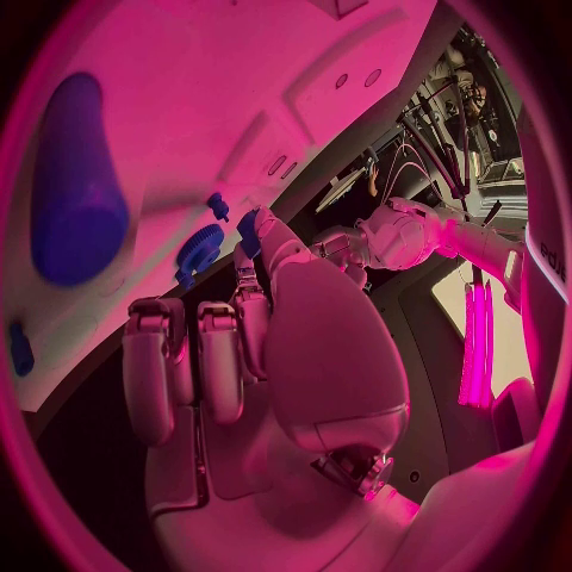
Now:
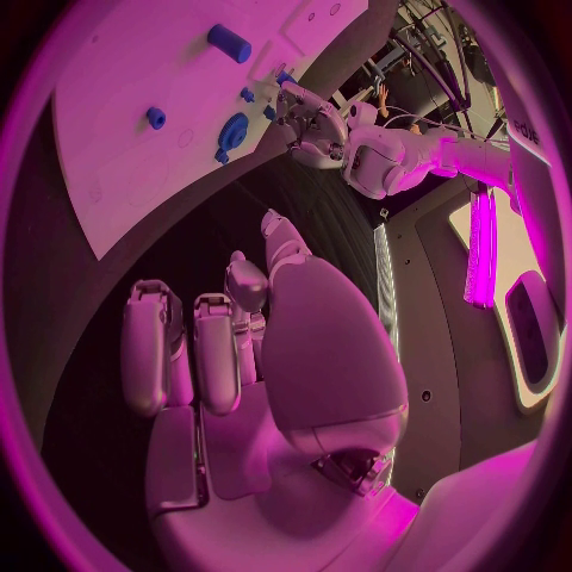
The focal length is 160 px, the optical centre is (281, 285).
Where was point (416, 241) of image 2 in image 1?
[400, 315]
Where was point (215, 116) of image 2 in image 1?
[163, 240]
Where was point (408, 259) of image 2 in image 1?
[392, 334]
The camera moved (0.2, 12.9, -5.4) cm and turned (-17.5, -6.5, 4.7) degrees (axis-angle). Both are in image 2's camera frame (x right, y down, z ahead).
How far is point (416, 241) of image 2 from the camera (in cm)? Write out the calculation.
In image 1: (400, 315)
Lens distortion: too large to triangulate
Depth ≈ 168.4 cm
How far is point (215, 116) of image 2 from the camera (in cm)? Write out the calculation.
In image 1: (163, 240)
Lens distortion: too large to triangulate
Depth ≈ 15.9 cm
